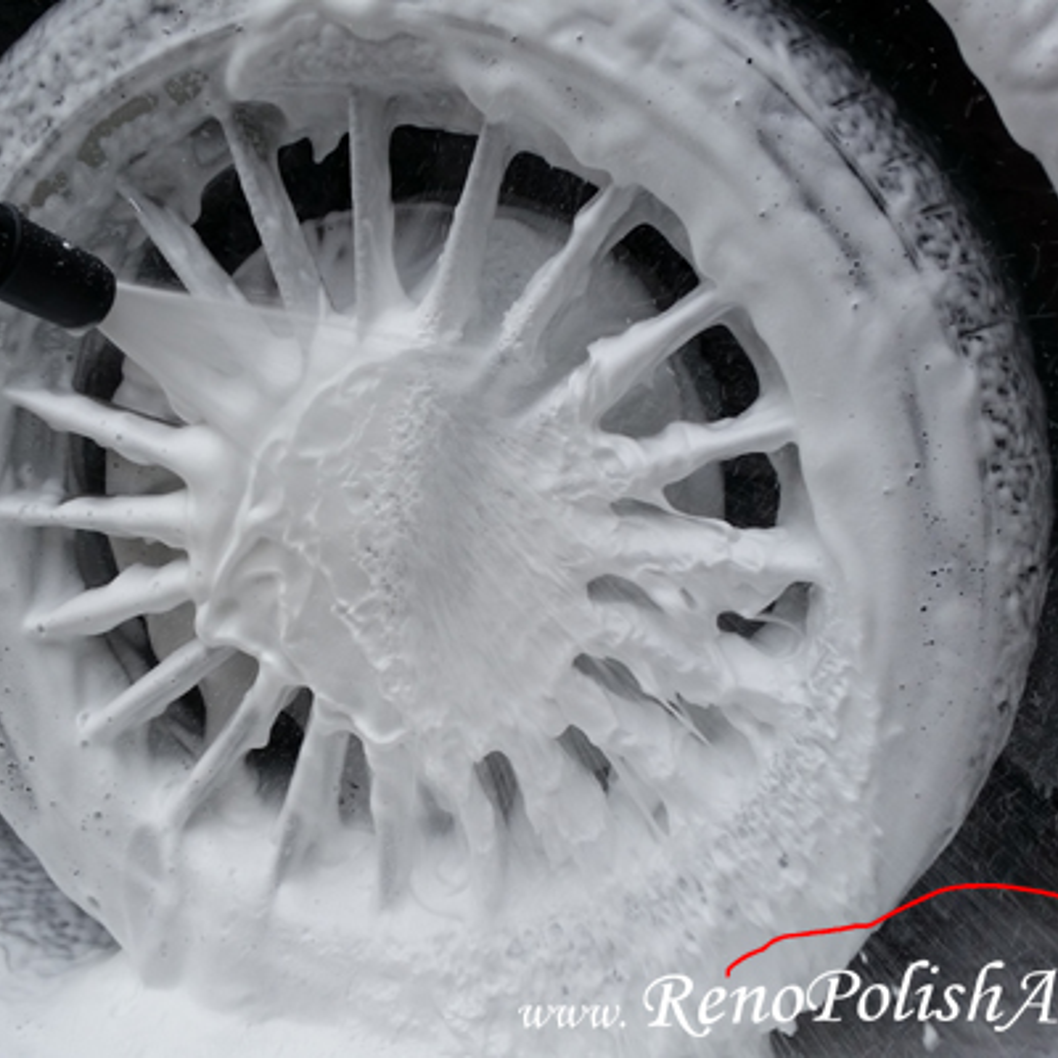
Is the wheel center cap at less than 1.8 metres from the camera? yes
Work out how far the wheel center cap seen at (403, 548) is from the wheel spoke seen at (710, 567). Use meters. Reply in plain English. 0.149 metres or so.
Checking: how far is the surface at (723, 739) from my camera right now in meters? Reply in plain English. 0.830 metres or so.
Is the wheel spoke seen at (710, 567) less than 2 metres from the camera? yes
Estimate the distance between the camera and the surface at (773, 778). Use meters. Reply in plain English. Depth: 0.800 metres.
